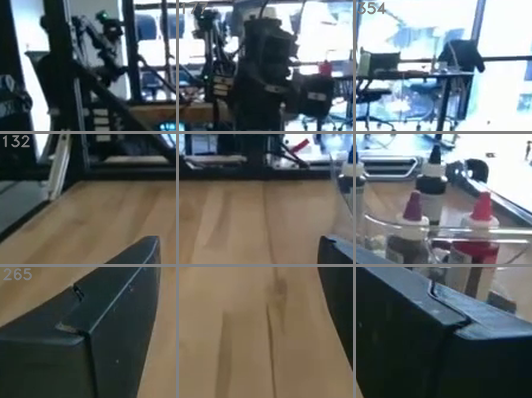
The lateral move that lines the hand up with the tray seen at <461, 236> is eight inches to the right.
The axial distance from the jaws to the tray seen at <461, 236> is eight inches.
